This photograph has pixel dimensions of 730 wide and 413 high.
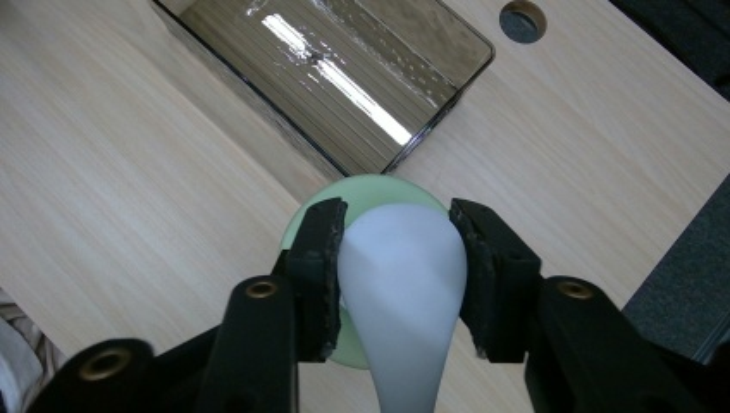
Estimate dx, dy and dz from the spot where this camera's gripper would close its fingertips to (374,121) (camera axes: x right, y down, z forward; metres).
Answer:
(0.001, -0.086, 0.239)

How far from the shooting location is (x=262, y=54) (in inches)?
14.07

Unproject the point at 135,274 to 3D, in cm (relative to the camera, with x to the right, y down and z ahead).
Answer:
(-19.7, 5.9, 32.0)

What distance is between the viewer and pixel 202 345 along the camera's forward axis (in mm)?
67

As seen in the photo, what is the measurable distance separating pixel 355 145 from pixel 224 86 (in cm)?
13.5

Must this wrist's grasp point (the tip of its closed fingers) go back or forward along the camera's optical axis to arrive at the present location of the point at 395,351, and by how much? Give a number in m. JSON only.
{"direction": "back", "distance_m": 0.032}

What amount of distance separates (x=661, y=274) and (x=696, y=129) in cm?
79.4

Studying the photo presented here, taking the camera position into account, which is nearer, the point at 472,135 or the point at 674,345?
the point at 472,135

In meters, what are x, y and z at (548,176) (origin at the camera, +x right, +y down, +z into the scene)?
(0.173, -0.028, 0.351)

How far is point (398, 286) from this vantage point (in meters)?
0.083

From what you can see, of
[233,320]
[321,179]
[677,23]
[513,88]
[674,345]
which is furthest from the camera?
[677,23]

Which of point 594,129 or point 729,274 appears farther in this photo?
point 729,274

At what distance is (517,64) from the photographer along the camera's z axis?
0.369 metres

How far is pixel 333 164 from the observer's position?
26.3cm

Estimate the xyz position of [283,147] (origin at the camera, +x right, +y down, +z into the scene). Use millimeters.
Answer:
(-74, -54, 344)

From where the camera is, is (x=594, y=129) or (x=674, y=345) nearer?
(x=594, y=129)

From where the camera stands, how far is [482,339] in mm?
80

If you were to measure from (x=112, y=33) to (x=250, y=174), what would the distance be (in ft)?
0.639

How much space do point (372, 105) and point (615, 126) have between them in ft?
0.783

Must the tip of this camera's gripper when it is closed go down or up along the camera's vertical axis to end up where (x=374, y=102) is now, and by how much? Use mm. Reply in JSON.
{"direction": "up", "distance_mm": 105}

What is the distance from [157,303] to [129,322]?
0.088ft

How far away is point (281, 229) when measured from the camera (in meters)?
0.332

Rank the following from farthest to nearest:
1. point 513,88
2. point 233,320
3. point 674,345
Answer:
point 674,345 > point 513,88 > point 233,320

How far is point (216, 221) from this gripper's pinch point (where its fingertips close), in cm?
25.9

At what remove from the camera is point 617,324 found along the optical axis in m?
0.060

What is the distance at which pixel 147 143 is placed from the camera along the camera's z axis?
13.33 inches

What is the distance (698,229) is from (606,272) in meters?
0.940
